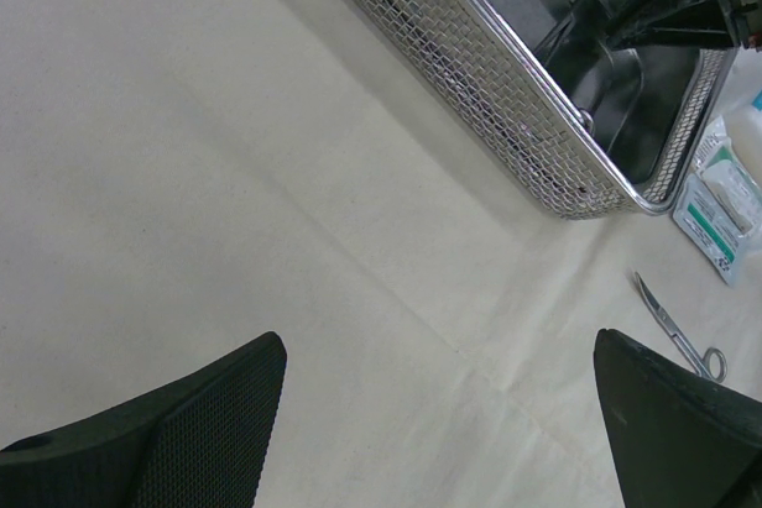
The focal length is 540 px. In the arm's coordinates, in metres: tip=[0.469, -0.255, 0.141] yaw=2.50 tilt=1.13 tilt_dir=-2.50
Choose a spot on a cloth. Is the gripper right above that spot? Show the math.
Cloth: at (199, 178)
Spot straight below the gripper: (313, 355)
Gap right in the picture ≈ -0.055 m
Gap up in the picture ≈ 0.074 m
Picture right, in the arm's axes = (cos(yaw), sin(yaw)) = (cos(2.50), sin(2.50)) = (-0.801, 0.598)
Picture up, in the arm's axes = (-sin(yaw), cos(yaw)) = (-0.598, -0.801)
Move = gap right * picture right + gap up * picture up = -0.055 * (-0.801, 0.598) + 0.074 * (-0.598, -0.801) = (0.000, -0.092) m
Goal = tip + move = (0.469, -0.255) + (0.000, -0.092) = (0.469, -0.347) m
Distance to move = sqrt(0.000^2 + (-0.092)^2) = 0.092 m
Lined up (within 0.02 m)? 0.092 >= 0.02, so no
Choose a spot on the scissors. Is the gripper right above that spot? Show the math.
Scissors: at (664, 324)
Spot straight below the gripper: (313, 355)
Gap right in the picture ≈ 0.265 m
Gap up in the picture ≈ 0.027 m
Picture right, in the arm's axes = (cos(yaw), sin(yaw)) = (cos(2.50), sin(2.50)) = (-0.801, 0.598)
Picture up, in the arm's axes = (-sin(yaw), cos(yaw)) = (-0.598, -0.801)
Move = gap right * picture right + gap up * picture up = 0.265 * (-0.801, 0.598) + 0.027 * (-0.598, -0.801) = (-0.228, 0.137) m
Goal = tip + move = (0.469, -0.255) + (-0.228, 0.137) = (0.241, -0.118) m
Distance to move = sqrt((-0.228)^2 + 0.137^2) = 0.266 m
Lined up (within 0.02 m)? 0.266 >= 0.02, so no
